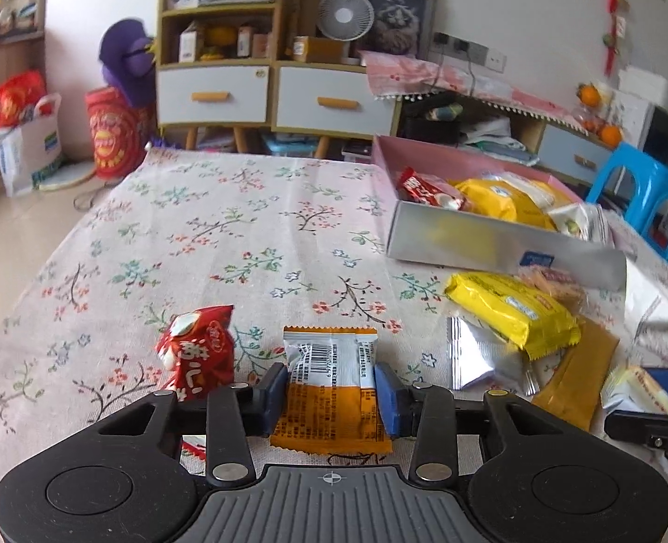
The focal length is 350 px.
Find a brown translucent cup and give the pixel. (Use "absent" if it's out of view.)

absent

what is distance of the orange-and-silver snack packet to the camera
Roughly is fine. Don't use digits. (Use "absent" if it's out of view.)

Fourteen centimetres

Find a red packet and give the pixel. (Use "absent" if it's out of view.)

(200, 357)

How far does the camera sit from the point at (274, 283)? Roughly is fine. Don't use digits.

Twenty-two centimetres

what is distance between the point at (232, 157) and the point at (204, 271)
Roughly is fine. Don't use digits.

Twenty-three centimetres

